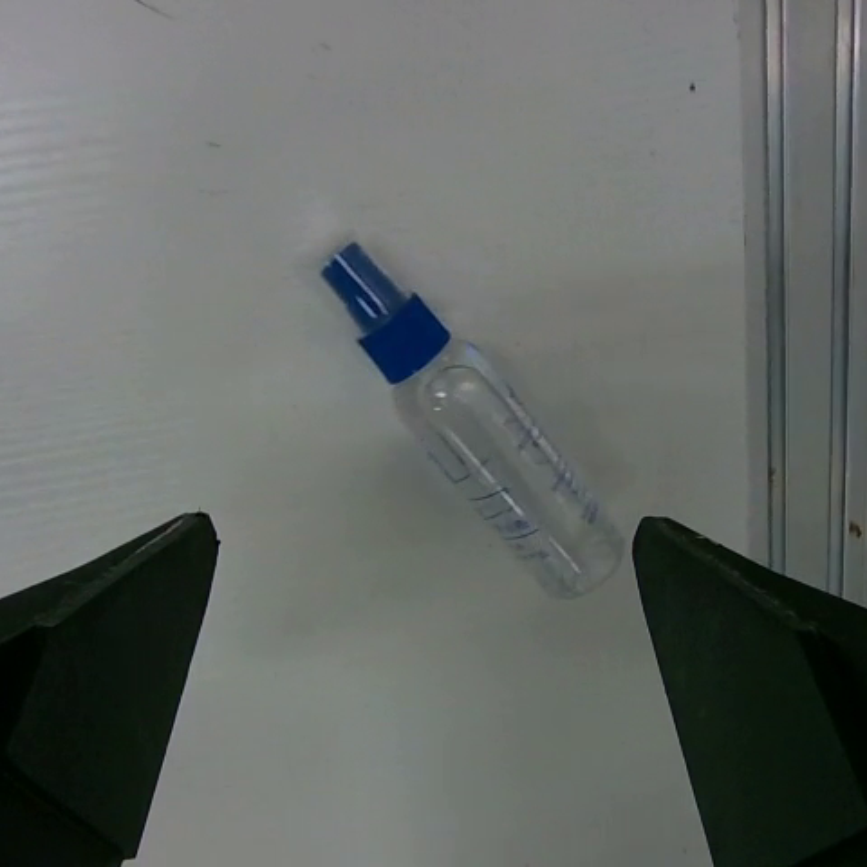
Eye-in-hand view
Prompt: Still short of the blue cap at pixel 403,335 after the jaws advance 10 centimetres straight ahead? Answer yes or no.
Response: no

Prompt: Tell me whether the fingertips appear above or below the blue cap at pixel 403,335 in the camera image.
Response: below

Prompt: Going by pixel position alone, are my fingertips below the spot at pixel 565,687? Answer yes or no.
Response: no

